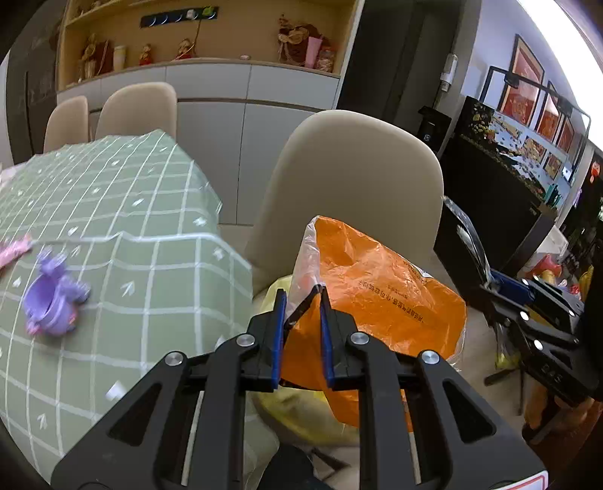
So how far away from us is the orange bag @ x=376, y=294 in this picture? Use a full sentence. Looking through the camera, the orange bag @ x=376, y=294 is about 0.138 metres away.
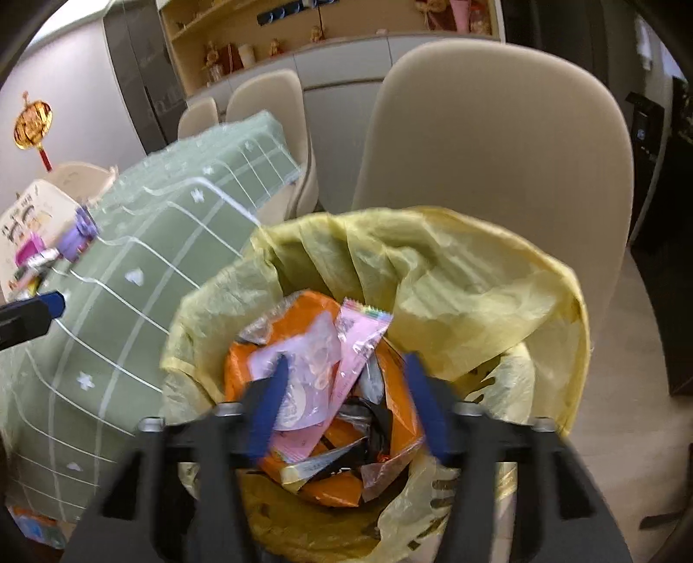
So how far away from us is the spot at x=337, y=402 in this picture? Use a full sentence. Looking through the camera, the spot at x=337, y=402 is about 0.158 metres away.
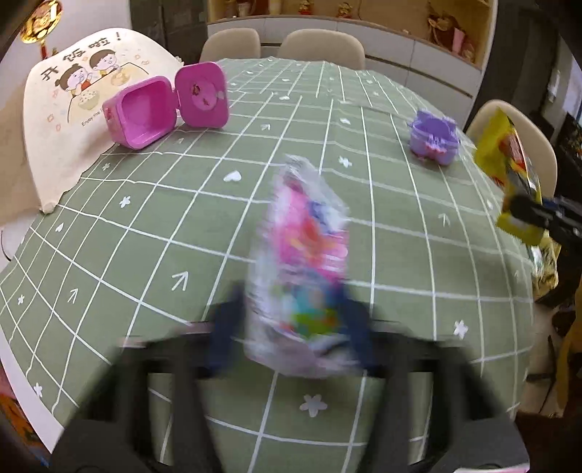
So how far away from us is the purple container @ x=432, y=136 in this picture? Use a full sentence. Looking through the camera, the purple container @ x=432, y=136 is about 0.195 metres away.
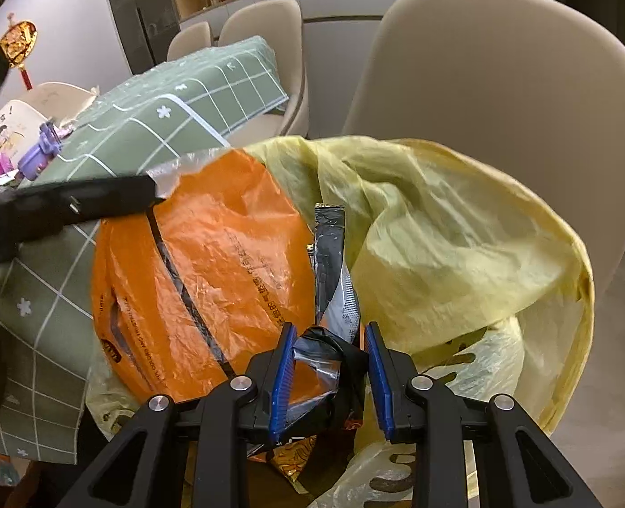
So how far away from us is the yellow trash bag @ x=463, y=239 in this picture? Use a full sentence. Looking through the camera, the yellow trash bag @ x=463, y=239 is about 0.119 metres away.
